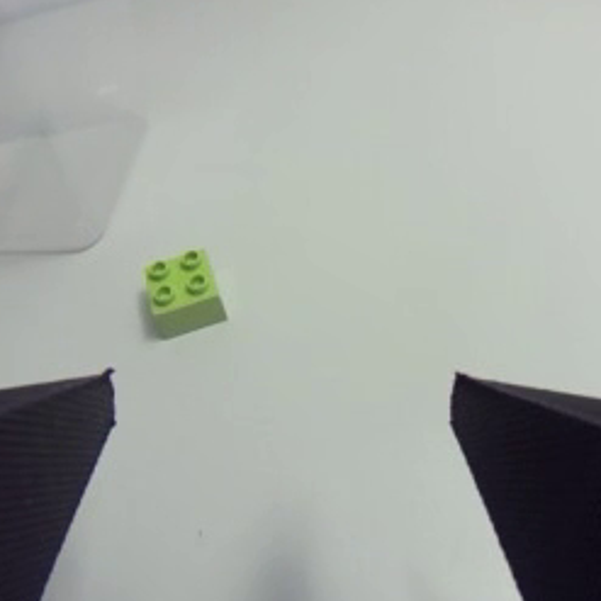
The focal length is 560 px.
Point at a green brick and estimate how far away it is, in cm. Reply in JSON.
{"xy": [178, 278], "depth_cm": 25.4}
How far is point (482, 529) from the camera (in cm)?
17.4
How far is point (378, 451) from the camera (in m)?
0.203
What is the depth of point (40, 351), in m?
0.259
